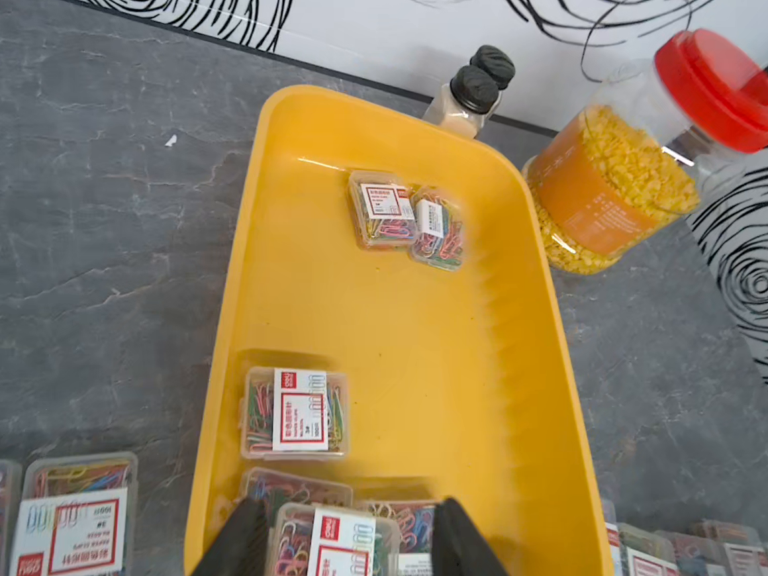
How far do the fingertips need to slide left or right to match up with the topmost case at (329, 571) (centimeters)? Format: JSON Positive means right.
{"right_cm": -1.1}
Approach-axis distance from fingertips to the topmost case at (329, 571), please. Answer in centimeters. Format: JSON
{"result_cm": 7.4}
